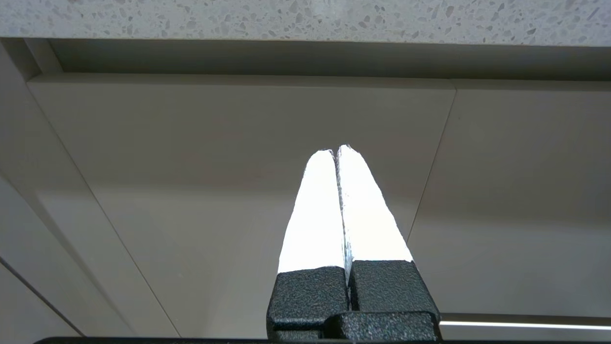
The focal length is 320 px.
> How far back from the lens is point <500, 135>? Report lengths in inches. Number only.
11.1
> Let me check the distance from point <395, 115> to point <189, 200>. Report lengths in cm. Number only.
22.6
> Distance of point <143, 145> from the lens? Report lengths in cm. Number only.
29.3
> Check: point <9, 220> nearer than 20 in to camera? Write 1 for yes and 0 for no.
1
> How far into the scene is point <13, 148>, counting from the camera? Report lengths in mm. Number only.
270
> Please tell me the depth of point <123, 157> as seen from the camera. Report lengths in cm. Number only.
30.3
